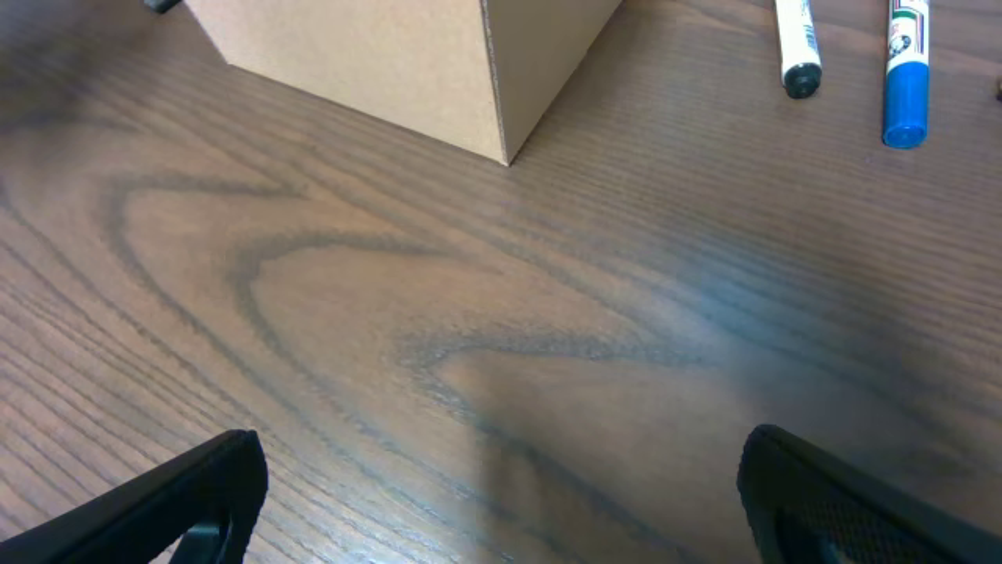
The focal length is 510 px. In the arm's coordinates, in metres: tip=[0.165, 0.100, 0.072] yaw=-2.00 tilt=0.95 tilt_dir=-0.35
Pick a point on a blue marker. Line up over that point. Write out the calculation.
Blue marker: pixel (907, 71)
Where the gripper would land: (527, 511)
Offset right in the image ≈ 0.173 m
Offset up in the image ≈ 0.174 m
Image right, in the arm's axes = (cos(yaw), sin(yaw)) = (cos(-2.00), sin(-2.00)) = (-0.416, -0.909)
Image up, in the arm's axes = (-sin(yaw), cos(yaw)) = (0.909, -0.416)
Move = offset right · image right + offset up · image up = 0.173 · (-0.416, -0.909) + 0.174 · (0.909, -0.416) = (0.086, -0.230) m
Target = tip + move = (0.165, 0.100) + (0.086, -0.230) = (0.251, -0.130) m
Length of the move = √(0.086² + (-0.230)²) = 0.246 m
Lined up before the move (within 0.02 m)? 0.246 ≥ 0.02, so no
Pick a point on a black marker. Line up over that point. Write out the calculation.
Black marker: pixel (796, 38)
Where the gripper would land: (527, 511)
Offset right in the image ≈ 0.133 m
Offset up in the image ≈ 0.200 m
Image right, in the arm's axes = (cos(yaw), sin(yaw)) = (cos(-2.00), sin(-2.00)) = (-0.416, -0.909)
Image up, in the arm's axes = (-sin(yaw), cos(yaw)) = (0.909, -0.416)
Move = offset right · image right + offset up · image up = 0.133 · (-0.416, -0.909) + 0.200 · (0.909, -0.416) = (0.126, -0.204) m
Target = tip + move = (0.165, 0.100) + (0.126, -0.204) = (0.291, -0.104) m
Length of the move = √(0.126² + (-0.204)²) = 0.240 m
Lined up before the move (within 0.02 m)? 0.240 ≥ 0.02, so no
